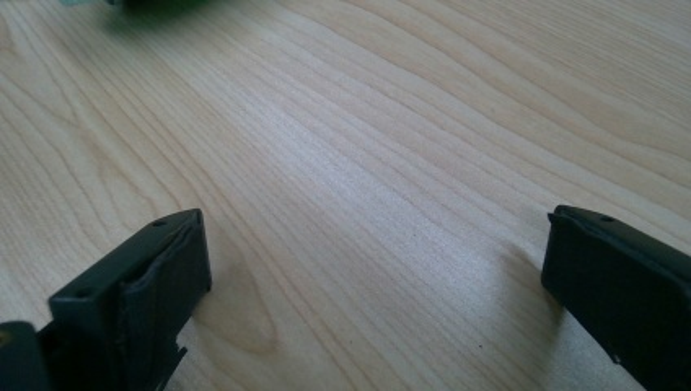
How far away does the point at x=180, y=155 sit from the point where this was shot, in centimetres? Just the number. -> 11.4
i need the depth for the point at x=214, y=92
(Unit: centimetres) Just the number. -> 12.6
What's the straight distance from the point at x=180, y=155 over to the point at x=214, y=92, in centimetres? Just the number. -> 2.8
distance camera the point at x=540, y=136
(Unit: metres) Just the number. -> 0.118
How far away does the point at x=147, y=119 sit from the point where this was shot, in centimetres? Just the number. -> 12.0
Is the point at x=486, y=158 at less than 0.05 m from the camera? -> No
